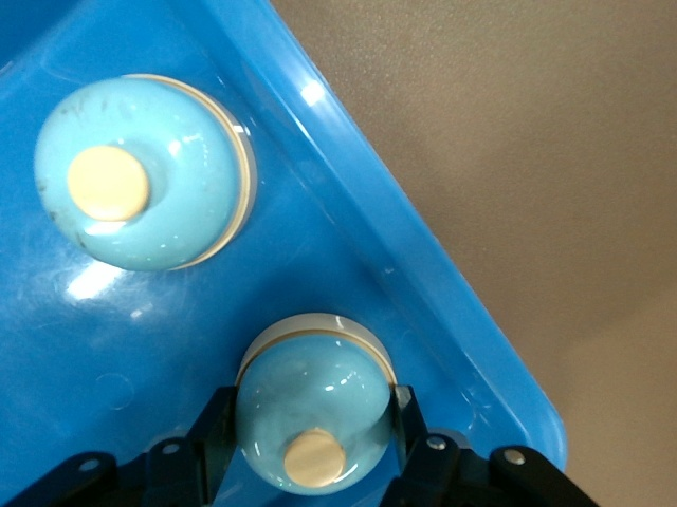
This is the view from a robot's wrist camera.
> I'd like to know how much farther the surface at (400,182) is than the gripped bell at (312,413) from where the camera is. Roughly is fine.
24 millimeters
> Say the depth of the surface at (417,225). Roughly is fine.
118 millimeters
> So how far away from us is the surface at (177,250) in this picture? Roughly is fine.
118 millimeters
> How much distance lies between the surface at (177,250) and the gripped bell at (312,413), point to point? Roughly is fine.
65 millimeters
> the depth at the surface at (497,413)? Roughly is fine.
142 millimeters
